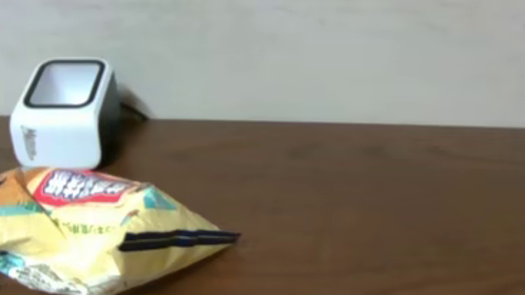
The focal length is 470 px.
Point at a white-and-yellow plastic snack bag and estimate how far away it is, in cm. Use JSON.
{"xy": [80, 232], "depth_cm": 32.7}
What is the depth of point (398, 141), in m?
0.572
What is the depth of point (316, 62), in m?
0.573
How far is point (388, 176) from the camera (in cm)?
49.7
